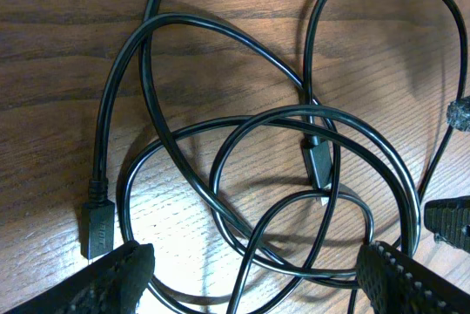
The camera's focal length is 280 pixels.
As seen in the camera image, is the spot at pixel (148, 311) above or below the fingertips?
below

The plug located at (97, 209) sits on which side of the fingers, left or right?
left

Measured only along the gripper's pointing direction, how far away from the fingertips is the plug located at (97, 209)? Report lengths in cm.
1.7

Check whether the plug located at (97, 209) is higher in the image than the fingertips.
yes

